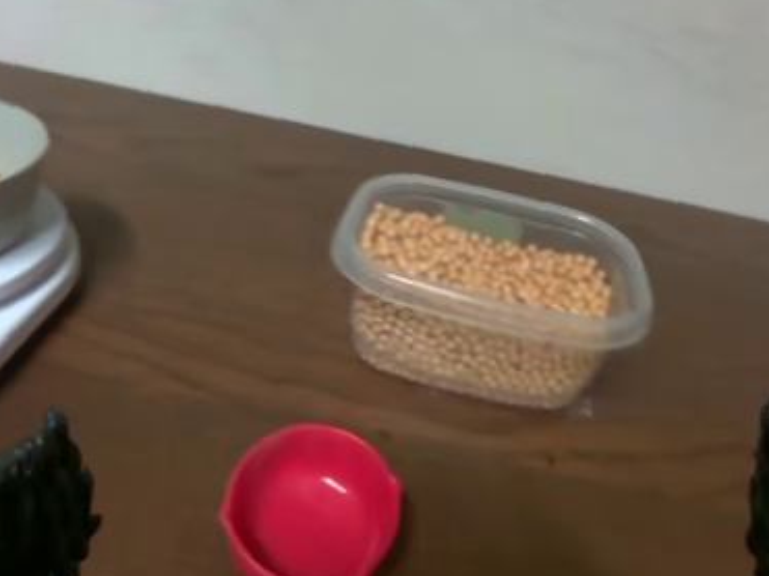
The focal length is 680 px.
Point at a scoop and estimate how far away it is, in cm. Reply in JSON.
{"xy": [314, 502], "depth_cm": 26.9}
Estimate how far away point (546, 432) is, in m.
0.339
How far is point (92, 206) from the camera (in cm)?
44.6
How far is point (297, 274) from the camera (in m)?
0.417
